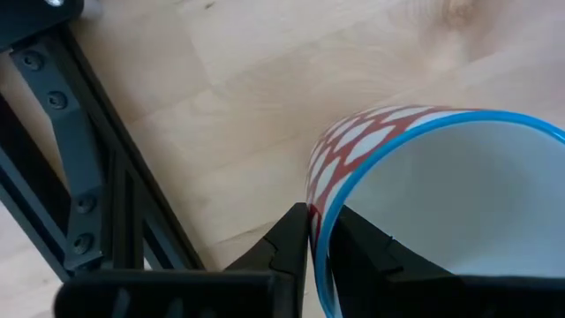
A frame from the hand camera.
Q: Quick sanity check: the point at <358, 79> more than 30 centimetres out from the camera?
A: Nope.
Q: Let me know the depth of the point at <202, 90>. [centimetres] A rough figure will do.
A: 17 centimetres.
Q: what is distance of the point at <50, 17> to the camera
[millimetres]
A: 139 millimetres.
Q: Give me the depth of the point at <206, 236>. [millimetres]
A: 199 millimetres.
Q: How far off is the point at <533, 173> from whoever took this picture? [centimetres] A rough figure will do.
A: 11 centimetres.
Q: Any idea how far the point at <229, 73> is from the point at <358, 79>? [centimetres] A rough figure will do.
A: 8 centimetres.
